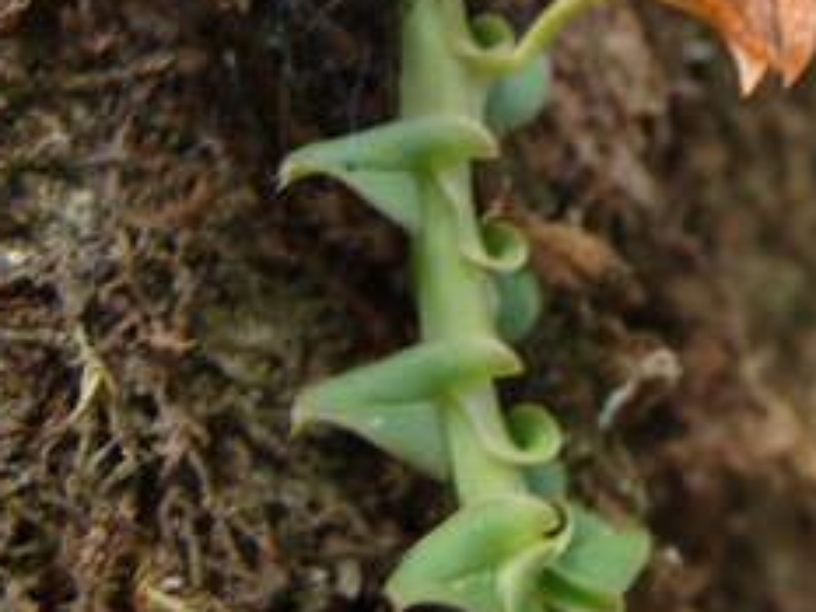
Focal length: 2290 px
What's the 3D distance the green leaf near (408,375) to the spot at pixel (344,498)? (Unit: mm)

11mm

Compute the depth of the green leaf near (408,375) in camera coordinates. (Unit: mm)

103mm

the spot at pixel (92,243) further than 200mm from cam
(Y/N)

N

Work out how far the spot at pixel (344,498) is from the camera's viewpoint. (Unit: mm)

110mm

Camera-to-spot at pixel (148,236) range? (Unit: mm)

106mm

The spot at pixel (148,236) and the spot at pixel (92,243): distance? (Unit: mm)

3mm

